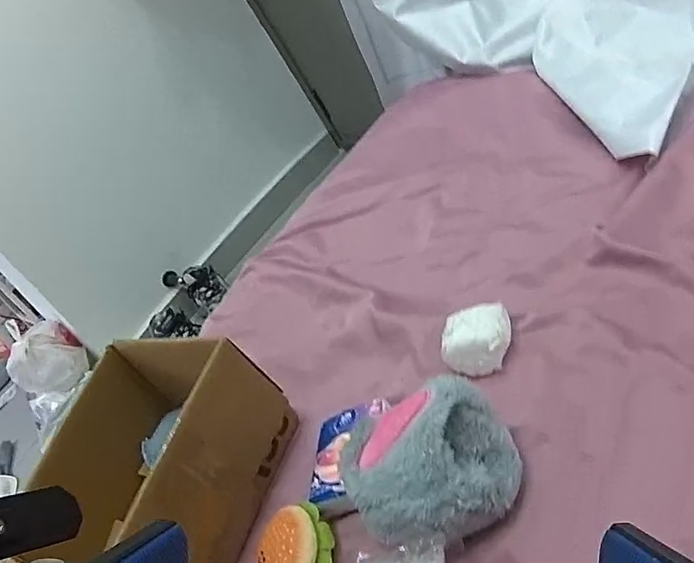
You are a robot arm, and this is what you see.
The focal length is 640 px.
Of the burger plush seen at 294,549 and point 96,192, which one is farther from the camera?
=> For point 96,192 versus the burger plush seen at 294,549, the deeper object is point 96,192.
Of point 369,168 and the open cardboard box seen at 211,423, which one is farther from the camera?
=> For the open cardboard box seen at 211,423 versus point 369,168, the deeper object is point 369,168.
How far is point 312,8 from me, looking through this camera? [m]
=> Point 312,8 appears at a camera distance of 1.530m.
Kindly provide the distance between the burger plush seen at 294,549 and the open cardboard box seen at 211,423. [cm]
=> The actual distance between the burger plush seen at 294,549 and the open cardboard box seen at 211,423 is close to 9.7cm.
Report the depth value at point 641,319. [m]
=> From where the picture was taken, point 641,319 is about 0.362m away.
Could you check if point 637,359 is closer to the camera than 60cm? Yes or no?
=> yes
